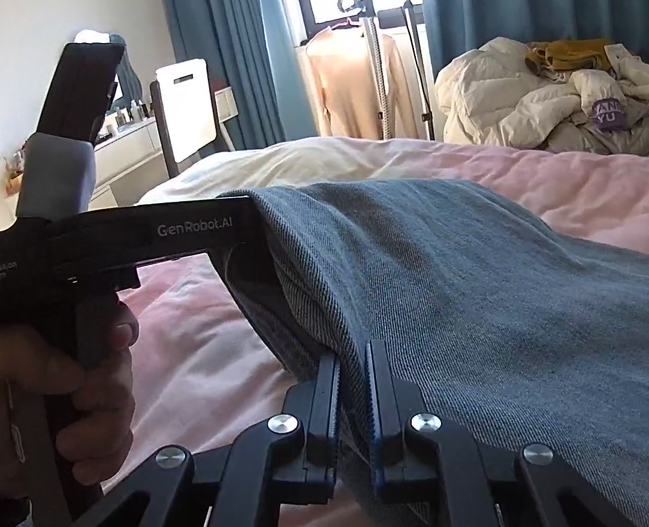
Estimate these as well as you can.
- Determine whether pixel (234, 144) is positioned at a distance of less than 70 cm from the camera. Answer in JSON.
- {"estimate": false}
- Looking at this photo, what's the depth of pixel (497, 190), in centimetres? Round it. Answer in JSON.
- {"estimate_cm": 40}
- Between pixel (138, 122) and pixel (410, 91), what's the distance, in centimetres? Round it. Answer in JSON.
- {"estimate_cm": 108}
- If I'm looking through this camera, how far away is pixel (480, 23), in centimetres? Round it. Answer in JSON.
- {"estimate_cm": 107}
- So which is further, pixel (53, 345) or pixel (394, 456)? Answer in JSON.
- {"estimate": "pixel (53, 345)"}
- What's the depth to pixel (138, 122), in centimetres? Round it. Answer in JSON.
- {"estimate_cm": 128}
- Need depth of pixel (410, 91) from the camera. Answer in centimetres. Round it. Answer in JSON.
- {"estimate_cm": 120}
